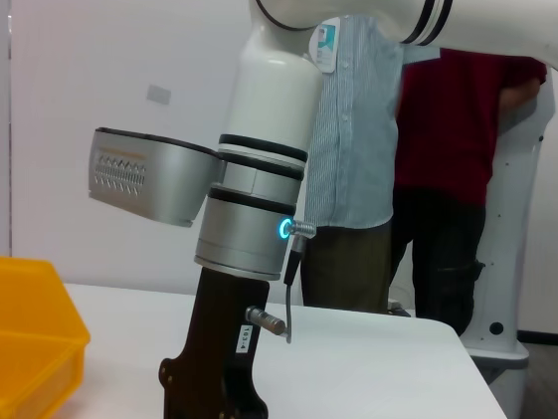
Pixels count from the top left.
how far the surface at (42, 156) from the surface at (190, 33)
A) 35.8 centimeters
B) 25.5 centimeters
C) 50.3 centimeters
D) 70.6 centimeters
Answer: B
From where this photo was taken, how far away is the surface at (533, 243)?
A) 134.5 centimeters
B) 292.1 centimeters
Answer: B
Q: distance between the surface at (416, 358) and the surface at (505, 178)?
A) 139.6 centimeters
B) 34.0 centimeters
C) 68.9 centimeters
Answer: A
For this image, is the surface at (190, 33) less than 200 centimeters away from the camera?
A) Yes
B) No
Answer: A
Please compare the surface at (505, 178) and the surface at (416, 358) and say which is nearer to the camera.
A) the surface at (505, 178)
B) the surface at (416, 358)
Answer: B
